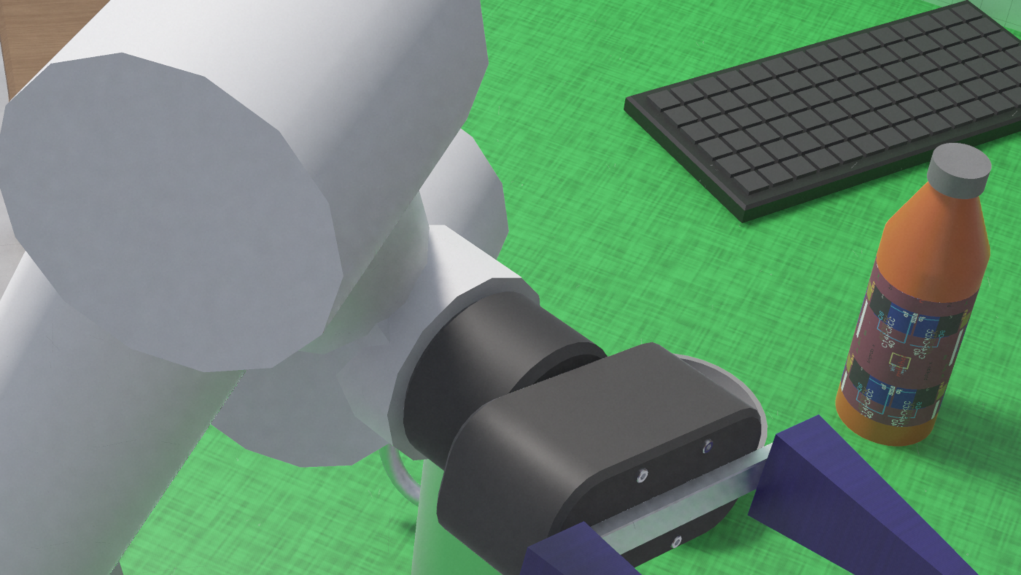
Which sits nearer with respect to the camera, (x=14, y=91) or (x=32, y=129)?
(x=32, y=129)

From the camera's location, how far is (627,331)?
3.887 ft

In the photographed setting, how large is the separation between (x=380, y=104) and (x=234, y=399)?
0.24 metres

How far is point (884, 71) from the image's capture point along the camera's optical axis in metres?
1.40

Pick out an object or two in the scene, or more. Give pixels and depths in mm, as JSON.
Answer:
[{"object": "keyboard", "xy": [839, 109], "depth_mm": 1351}]

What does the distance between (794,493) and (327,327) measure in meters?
0.17

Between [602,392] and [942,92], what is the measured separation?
76.5 centimetres

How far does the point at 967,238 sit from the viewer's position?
3.455 ft

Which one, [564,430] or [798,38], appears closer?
[564,430]

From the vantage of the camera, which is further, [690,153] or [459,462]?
[690,153]

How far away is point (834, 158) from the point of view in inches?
51.48

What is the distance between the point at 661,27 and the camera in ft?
4.71

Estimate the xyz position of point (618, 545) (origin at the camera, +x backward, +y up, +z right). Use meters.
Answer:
(-0.655, -0.082, 0.034)

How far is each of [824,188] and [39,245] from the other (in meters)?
0.82

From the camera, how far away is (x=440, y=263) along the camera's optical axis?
2.331 ft

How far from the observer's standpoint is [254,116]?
19.39 inches

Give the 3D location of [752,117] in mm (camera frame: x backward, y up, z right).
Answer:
(-1333, 110, 156)

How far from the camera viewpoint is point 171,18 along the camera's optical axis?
0.51 metres
